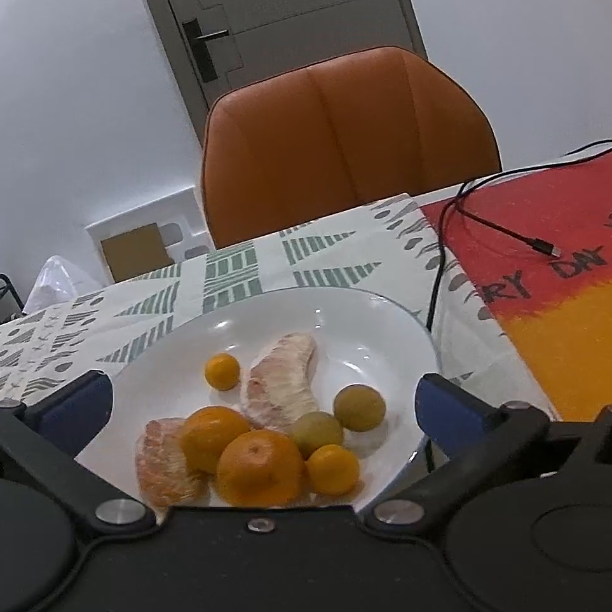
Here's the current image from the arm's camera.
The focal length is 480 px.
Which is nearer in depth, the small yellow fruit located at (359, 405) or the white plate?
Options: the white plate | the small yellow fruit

the small yellow fruit

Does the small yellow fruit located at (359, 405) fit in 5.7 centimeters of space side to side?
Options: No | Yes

Yes

